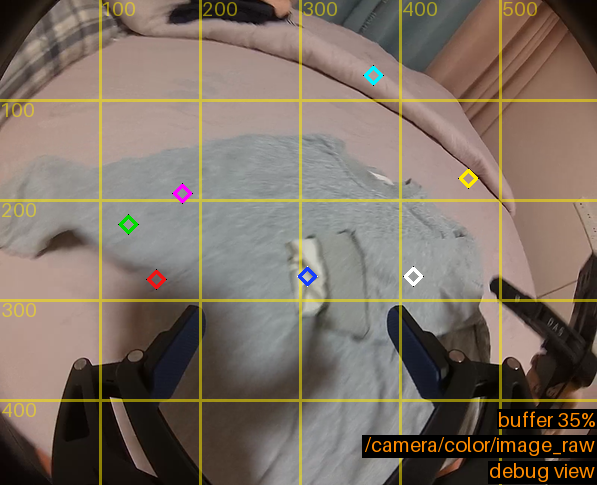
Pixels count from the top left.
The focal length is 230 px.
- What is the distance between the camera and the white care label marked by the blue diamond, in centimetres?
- 18.6cm.
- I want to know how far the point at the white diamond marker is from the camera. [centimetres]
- 23.6cm.
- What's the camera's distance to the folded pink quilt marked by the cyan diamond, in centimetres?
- 43.8cm.
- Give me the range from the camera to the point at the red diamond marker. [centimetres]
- 14.0cm.
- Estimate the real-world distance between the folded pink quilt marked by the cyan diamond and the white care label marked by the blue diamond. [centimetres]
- 54.7cm.
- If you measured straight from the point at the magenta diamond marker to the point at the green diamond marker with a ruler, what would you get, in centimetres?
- 5.6cm.
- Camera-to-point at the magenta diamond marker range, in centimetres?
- 18.0cm.
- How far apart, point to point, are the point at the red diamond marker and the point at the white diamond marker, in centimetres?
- 25.1cm.
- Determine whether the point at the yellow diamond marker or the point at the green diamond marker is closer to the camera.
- The point at the green diamond marker.
